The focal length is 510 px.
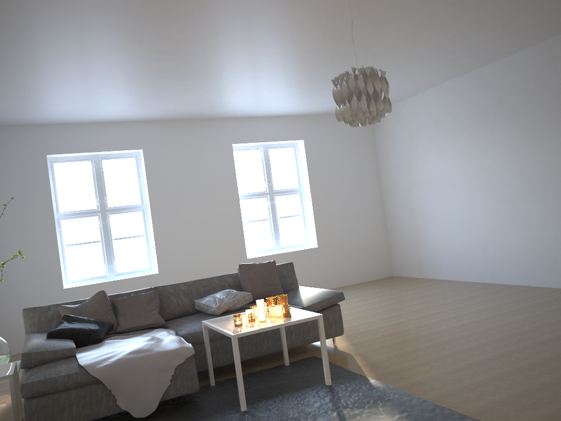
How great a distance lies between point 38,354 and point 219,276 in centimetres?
192

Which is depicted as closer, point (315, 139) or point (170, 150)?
point (170, 150)

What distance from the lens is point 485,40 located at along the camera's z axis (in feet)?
17.6

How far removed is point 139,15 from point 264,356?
299 centimetres

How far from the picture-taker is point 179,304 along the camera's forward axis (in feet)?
15.6

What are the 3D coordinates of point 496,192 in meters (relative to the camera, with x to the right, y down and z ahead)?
(2.76, -0.23, 6.49)

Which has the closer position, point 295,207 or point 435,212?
point 435,212

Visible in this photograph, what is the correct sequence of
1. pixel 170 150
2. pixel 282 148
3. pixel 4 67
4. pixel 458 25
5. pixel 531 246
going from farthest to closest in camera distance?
pixel 282 148 > pixel 170 150 > pixel 531 246 > pixel 458 25 > pixel 4 67

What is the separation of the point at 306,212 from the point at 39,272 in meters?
3.97

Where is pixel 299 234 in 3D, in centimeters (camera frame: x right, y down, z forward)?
(31, 39, 823)

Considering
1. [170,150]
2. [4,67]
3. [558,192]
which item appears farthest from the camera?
[170,150]

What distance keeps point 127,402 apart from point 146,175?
13.7ft

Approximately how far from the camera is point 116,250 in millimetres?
7034

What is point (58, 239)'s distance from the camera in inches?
264

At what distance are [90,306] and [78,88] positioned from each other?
226 centimetres

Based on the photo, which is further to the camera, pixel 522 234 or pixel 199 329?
pixel 522 234

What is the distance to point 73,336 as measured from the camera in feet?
12.6

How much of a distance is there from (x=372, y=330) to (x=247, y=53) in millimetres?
2926

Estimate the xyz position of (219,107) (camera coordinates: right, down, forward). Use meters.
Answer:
(-0.81, -1.37, 6.86)

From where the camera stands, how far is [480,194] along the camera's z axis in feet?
22.1

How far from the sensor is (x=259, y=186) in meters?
7.99

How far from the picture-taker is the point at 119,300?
4.52 m

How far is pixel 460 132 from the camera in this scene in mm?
6934
